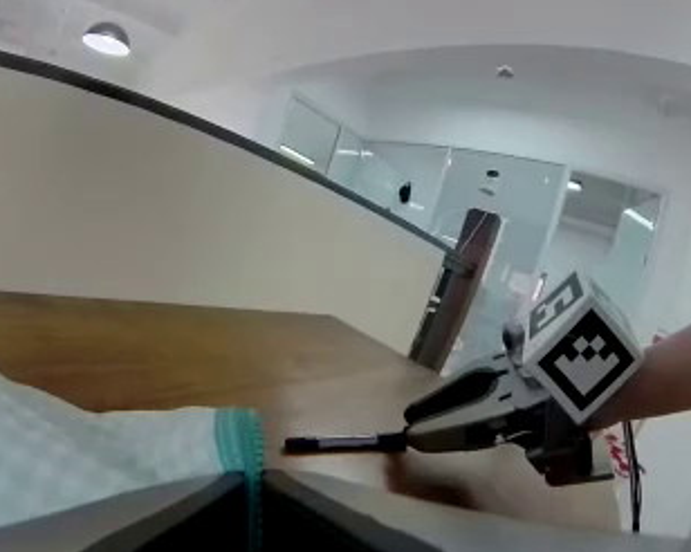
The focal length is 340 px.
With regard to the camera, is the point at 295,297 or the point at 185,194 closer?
the point at 185,194

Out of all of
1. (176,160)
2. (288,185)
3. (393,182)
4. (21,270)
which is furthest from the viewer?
(393,182)

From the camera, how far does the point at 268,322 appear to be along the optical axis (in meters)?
0.546

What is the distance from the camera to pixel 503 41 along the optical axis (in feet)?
5.619

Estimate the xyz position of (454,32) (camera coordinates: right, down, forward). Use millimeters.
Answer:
(726, -1474, 1896)

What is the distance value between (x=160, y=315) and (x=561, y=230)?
4321mm

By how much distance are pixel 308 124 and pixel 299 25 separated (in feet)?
4.412

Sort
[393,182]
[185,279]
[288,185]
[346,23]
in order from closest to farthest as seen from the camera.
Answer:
[185,279] → [288,185] → [346,23] → [393,182]

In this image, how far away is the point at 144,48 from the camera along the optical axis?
3.869 meters

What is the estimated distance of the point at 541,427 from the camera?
0.827ft

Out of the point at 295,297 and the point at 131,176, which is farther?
the point at 295,297

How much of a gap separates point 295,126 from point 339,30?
1.536m

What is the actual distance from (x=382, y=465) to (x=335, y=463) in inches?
1.89

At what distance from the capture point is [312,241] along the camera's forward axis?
65.9 cm

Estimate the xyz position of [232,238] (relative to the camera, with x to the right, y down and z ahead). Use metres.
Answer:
(-0.175, -0.061, 0.508)

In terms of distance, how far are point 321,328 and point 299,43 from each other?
9.888 ft

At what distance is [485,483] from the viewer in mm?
296

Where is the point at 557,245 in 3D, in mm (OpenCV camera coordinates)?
(2410, -365, 3746)

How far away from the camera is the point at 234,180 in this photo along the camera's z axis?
484 millimetres

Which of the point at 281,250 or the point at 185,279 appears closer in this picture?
the point at 185,279

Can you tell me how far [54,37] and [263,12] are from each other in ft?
10.359

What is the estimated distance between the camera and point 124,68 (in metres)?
3.933

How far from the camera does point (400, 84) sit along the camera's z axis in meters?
4.076
